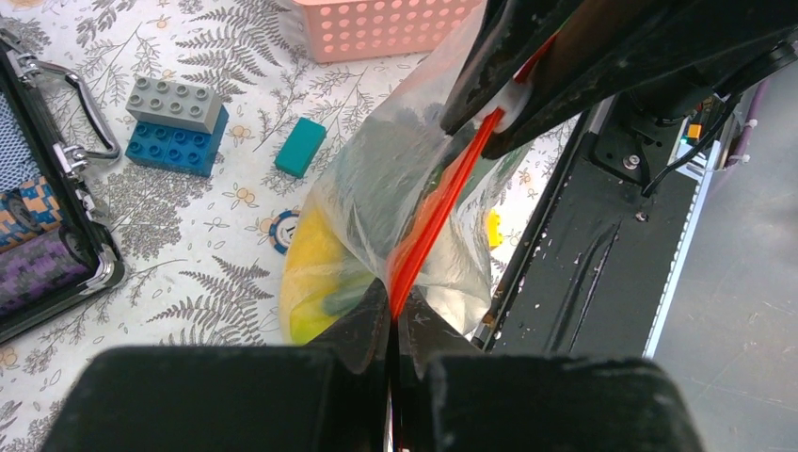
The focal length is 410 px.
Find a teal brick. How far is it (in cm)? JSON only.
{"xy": [303, 143], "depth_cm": 35.4}
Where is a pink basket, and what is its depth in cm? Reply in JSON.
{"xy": [359, 28], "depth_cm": 35.0}
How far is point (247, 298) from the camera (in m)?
0.325
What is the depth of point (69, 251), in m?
0.278
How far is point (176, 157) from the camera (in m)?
0.329
